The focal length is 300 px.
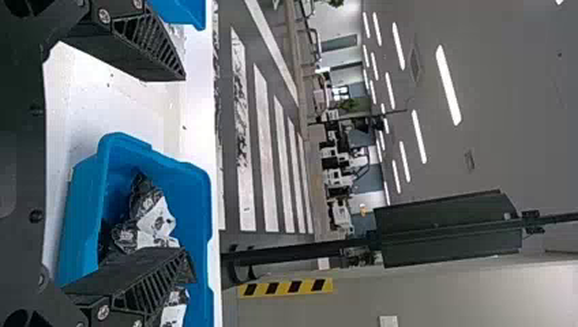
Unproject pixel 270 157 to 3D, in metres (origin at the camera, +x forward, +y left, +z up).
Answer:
(4.127, 0.320, 0.067)

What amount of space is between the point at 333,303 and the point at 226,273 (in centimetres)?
86.0

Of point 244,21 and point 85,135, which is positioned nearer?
point 85,135

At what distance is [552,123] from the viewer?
95.36 inches

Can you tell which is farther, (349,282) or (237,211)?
(237,211)

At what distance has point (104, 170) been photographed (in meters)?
0.32

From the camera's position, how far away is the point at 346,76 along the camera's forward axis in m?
8.56

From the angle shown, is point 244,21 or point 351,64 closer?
point 244,21

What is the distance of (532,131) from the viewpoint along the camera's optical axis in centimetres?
268.6

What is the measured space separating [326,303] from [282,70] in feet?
15.67

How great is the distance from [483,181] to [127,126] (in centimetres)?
434.3

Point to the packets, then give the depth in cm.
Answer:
[153, 218], 42.6 cm

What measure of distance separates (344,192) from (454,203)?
8.04 m

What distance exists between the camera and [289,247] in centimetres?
171.0

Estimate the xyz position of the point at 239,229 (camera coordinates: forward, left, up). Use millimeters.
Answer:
(2710, 498, -618)

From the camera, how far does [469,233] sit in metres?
1.51

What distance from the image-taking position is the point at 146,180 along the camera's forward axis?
0.43 m

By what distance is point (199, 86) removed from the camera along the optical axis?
718mm
